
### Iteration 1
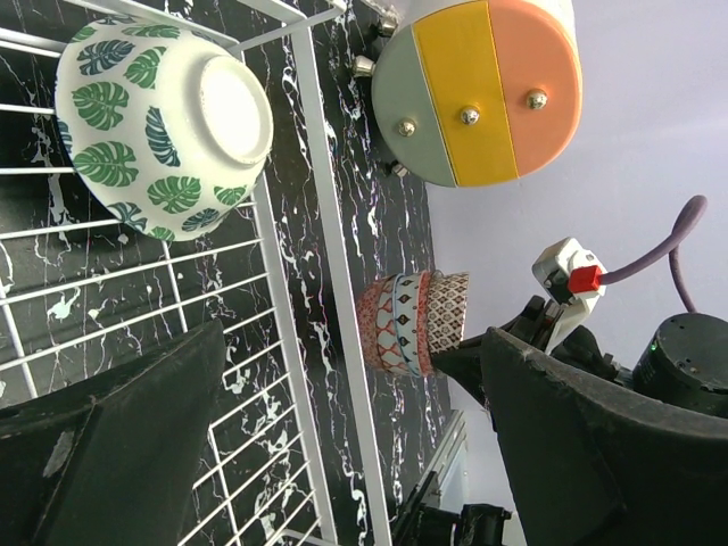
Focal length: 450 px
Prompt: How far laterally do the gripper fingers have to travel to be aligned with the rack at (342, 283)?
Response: Left: 0.8 centimetres

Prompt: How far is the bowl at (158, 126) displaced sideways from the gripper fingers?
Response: Left: 8.8 centimetres

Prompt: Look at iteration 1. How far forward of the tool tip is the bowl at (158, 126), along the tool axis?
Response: 9.8 centimetres


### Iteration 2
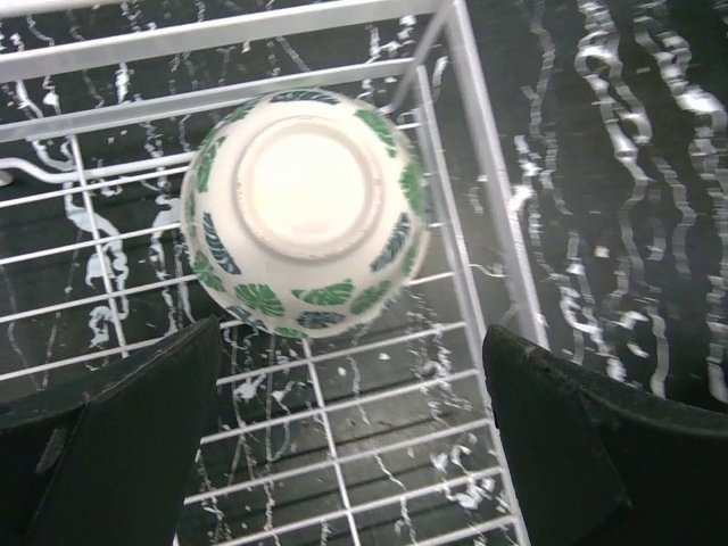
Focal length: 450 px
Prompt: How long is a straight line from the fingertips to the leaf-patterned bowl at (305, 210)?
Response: 4.9 centimetres

